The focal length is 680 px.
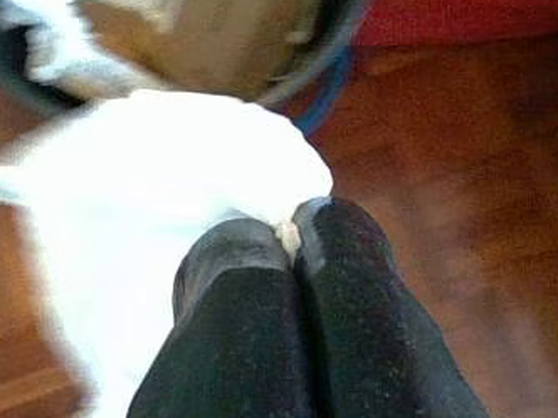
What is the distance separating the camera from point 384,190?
0.716 meters

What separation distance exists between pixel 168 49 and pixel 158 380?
1.677 ft

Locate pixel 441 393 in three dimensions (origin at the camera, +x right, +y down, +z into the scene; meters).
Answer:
(0.014, 0.016, 0.060)

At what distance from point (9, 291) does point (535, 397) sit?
21.22 inches

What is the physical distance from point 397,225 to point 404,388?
0.662 m

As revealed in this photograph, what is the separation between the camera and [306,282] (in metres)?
0.074

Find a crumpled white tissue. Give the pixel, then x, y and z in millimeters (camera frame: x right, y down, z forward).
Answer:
(157, 200), at (-20, -1, 108)

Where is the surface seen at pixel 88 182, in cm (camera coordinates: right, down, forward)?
(-3.3, -0.5, 11.5)

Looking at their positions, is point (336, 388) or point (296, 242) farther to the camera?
point (296, 242)

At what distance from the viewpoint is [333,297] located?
68 millimetres

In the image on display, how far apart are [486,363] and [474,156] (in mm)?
220

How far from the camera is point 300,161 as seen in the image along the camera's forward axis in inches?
4.21

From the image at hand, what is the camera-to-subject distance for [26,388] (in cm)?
64.5

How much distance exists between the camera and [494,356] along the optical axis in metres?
0.699

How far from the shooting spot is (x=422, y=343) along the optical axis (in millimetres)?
65

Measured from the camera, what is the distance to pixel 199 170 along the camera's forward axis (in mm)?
106
